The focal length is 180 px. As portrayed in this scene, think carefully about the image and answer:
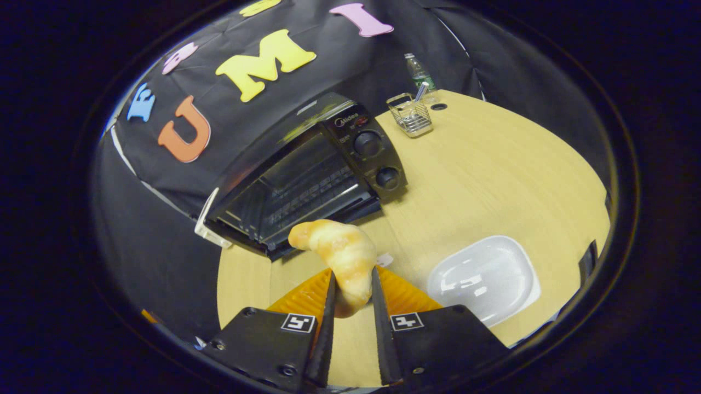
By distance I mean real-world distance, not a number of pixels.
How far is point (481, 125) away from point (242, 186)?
51.5cm

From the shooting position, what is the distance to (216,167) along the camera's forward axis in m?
0.61

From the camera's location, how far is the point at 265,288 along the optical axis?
33.4 cm

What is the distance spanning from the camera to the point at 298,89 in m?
0.51

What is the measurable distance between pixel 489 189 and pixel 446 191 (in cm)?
8.1

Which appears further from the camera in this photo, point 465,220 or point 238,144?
point 238,144

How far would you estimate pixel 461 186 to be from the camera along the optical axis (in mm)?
259

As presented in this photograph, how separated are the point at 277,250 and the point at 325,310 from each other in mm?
286

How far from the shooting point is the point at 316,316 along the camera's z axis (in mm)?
70

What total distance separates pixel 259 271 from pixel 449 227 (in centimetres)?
44.2

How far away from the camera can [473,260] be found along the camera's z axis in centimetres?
18.0

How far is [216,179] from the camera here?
0.65 m

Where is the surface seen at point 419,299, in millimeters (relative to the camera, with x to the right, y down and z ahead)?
(39, 65, 81)

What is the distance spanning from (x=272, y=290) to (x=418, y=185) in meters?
0.40

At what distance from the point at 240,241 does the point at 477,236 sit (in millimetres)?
399

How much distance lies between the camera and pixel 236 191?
8.61 inches

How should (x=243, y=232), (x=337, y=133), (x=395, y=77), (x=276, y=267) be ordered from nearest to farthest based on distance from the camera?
(x=337, y=133)
(x=243, y=232)
(x=276, y=267)
(x=395, y=77)

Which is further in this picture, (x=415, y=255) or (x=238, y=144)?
(x=238, y=144)

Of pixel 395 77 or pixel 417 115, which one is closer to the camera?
pixel 417 115

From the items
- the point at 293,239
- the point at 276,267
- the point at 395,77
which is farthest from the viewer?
the point at 395,77

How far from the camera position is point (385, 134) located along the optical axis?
0.726ft

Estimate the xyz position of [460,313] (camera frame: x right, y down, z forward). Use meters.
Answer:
(0.051, 0.061, 0.054)

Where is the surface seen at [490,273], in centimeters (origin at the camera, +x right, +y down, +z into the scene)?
(17.8, 10.6, 15.4)
